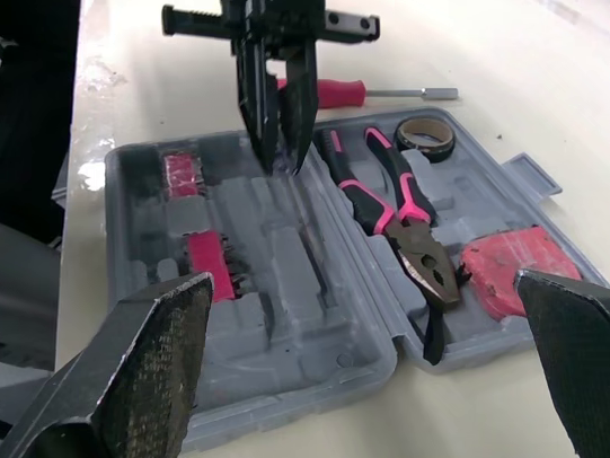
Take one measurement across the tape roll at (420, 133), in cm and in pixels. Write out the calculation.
Physical size ≈ 4.3 cm
Endpoints: (399, 125), (454, 148)
Size in the image = √((454 - 399)² + (148 - 125)²) = 60 px
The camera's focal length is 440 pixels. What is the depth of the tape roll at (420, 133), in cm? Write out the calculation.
Depth = focal length · physical size / size in the image = 440 · 4.3 / 60 = 31.5 cm
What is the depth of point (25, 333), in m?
0.370
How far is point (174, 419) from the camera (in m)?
0.077
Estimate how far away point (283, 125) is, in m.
0.253
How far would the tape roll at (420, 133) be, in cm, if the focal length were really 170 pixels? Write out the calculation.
Depth = focal length · physical size / size in the image = 170 · 4.3 / 60 = 12.2 cm
